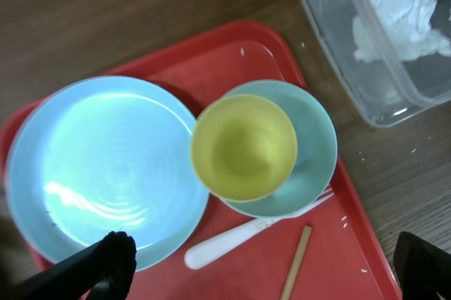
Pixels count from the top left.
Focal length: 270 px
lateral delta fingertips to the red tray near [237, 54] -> Left: 3.0 cm.
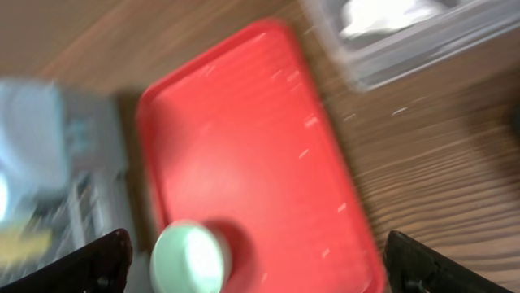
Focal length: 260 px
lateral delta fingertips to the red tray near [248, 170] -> Left: 1.5 cm.
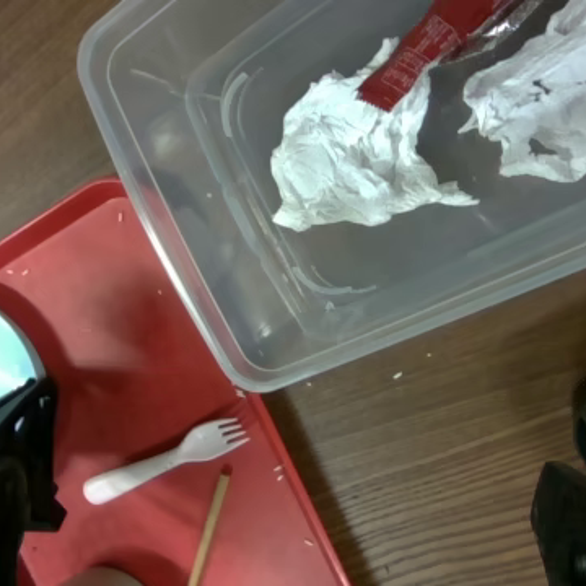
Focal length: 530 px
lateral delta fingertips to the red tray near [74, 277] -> Left: 15.2 cm.
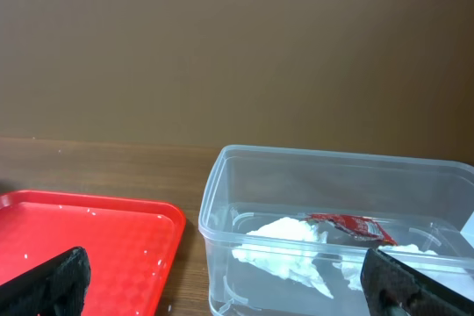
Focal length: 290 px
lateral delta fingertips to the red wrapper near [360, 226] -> Right: 16.2 cm.
